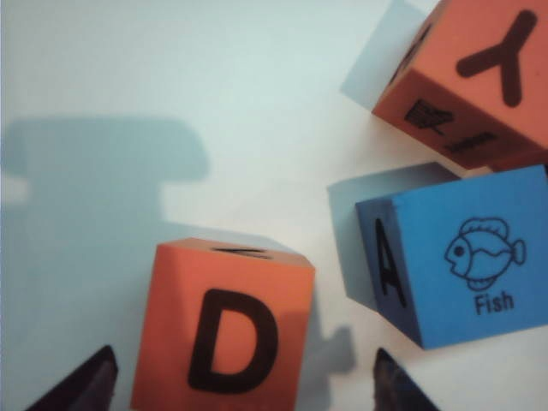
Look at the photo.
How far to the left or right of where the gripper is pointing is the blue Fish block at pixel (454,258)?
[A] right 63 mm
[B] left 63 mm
[A]
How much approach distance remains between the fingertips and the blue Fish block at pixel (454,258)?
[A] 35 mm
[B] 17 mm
[A]
